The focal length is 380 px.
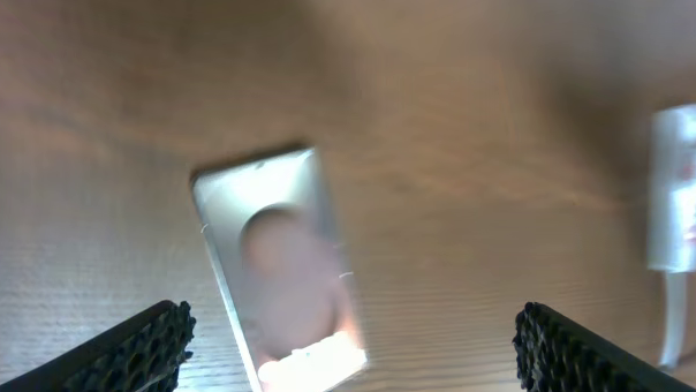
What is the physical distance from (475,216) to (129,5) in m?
0.290

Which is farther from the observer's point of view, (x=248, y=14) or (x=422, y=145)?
(x=422, y=145)

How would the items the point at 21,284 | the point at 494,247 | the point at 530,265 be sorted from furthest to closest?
the point at 530,265 > the point at 494,247 > the point at 21,284

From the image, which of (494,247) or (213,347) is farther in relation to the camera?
(494,247)

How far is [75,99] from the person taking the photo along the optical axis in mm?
197

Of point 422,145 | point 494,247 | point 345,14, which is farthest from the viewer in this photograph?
point 494,247

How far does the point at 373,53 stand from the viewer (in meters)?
0.275

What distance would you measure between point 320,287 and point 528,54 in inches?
11.43

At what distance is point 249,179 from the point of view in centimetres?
23.0

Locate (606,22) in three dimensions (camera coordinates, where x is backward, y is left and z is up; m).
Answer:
(-0.407, -0.289, 0.194)

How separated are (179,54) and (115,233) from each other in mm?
108

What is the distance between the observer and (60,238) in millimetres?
197

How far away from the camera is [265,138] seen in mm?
243

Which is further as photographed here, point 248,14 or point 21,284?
point 248,14

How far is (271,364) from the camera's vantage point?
24.5 cm

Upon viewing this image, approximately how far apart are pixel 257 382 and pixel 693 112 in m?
0.567

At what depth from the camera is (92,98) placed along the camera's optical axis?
0.658 ft

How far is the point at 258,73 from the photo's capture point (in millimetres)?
239

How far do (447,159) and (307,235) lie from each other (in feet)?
0.449

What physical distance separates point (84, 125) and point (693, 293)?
73.6cm

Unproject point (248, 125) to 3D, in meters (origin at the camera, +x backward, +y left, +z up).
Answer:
(-0.237, 0.063, 0.045)

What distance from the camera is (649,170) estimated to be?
0.459 m

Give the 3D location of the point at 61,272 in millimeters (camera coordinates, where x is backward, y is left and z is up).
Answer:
(-197, 150, -40)
